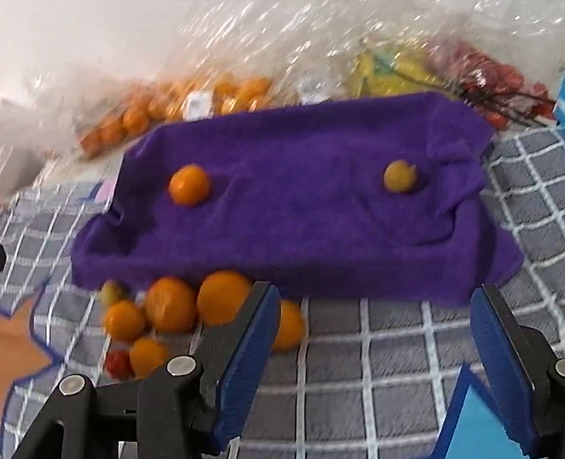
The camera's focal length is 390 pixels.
1. The spot at (88, 109): less than 1000 millimeters from camera?
Yes.
2. The spot at (436, 22): less than 200 millimeters from camera?
No.
3. The spot at (403, 117): less than 600 millimeters from camera?
Yes.
4. The spot at (135, 275): less than 410 millimeters from camera?
Yes.
5. The spot at (474, 381): less than 150 millimeters from camera?
No.
